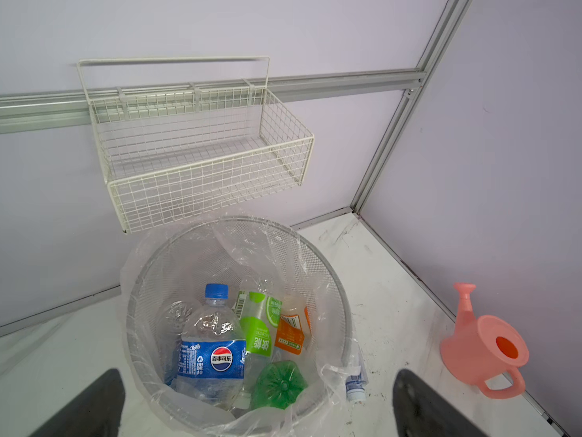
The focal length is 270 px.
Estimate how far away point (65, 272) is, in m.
0.535
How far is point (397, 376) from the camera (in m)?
0.096
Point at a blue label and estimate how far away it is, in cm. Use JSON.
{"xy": [206, 360], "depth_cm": 33.3}
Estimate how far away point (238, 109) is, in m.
0.473
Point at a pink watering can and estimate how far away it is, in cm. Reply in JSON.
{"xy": [485, 350], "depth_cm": 51.3}
